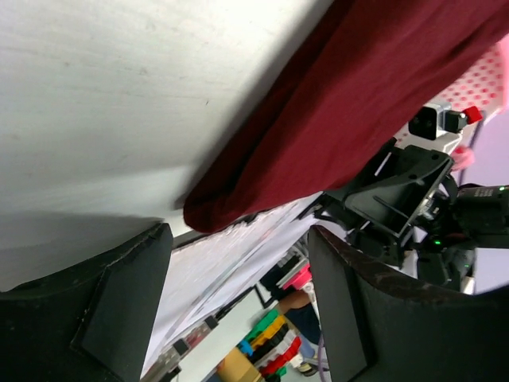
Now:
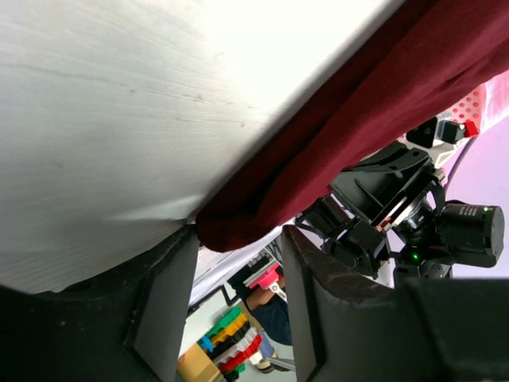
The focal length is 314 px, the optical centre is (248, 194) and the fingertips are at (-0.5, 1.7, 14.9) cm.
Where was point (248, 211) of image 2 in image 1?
[228, 188]
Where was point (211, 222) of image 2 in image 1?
[197, 207]
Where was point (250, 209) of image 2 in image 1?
[230, 186]
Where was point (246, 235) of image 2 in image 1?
[228, 210]
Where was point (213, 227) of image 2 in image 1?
[198, 211]
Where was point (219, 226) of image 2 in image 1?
[204, 208]
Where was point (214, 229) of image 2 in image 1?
[199, 212]
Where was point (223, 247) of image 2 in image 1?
[210, 226]
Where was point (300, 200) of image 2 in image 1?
[279, 170]
